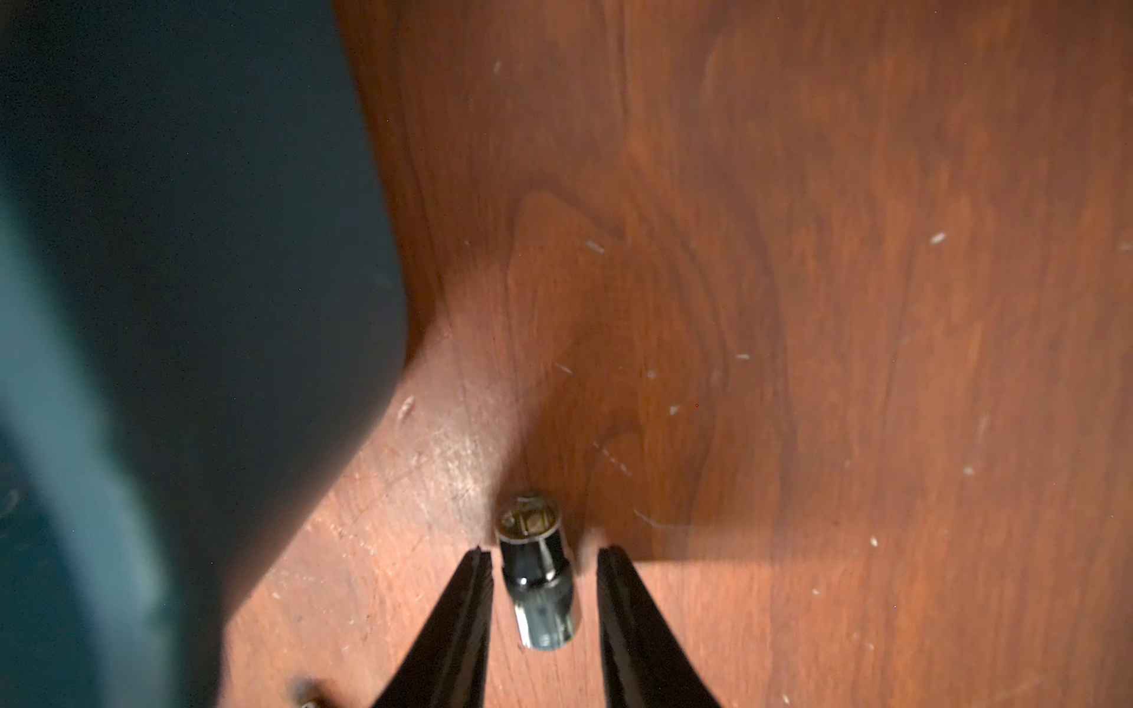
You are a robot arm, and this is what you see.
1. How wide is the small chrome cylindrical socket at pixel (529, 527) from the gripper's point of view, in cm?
1.6 cm
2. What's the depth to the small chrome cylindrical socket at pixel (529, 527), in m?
0.091 m
